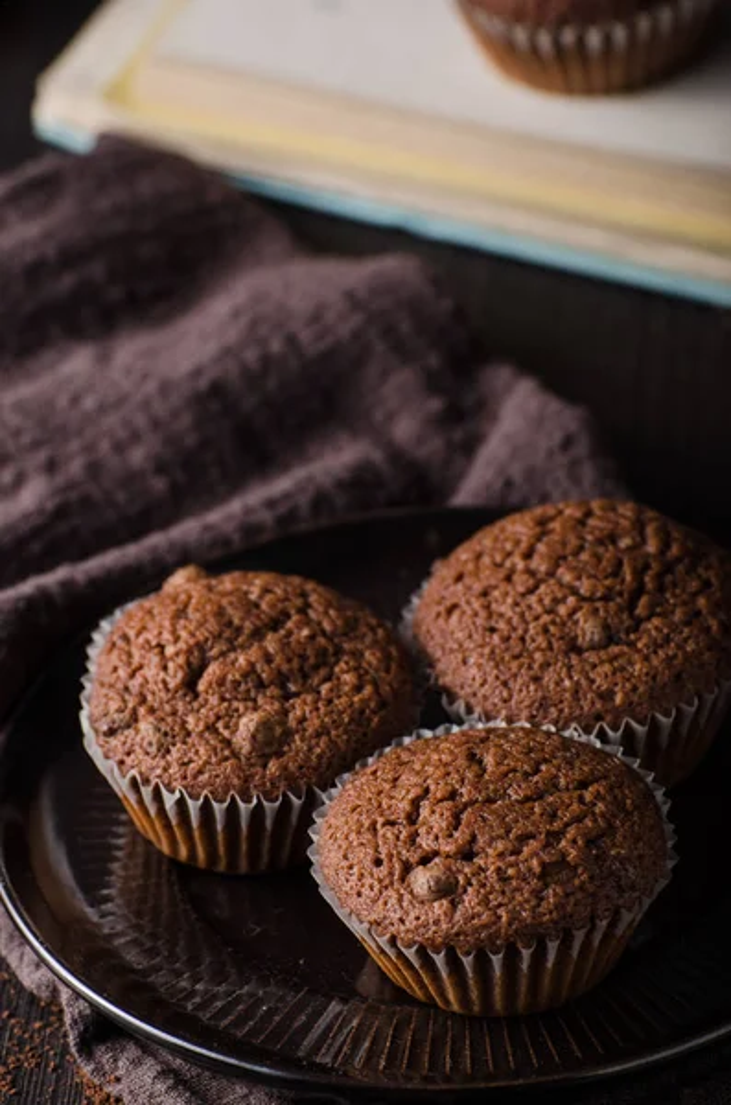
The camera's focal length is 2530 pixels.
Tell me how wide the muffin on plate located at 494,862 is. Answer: I'd say 70 millimetres.
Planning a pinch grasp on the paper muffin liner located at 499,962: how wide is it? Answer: Around 58 millimetres across.
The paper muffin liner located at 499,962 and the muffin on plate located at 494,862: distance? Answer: Roughly 19 millimetres.
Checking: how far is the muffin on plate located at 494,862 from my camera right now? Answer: Roughly 491 millimetres.
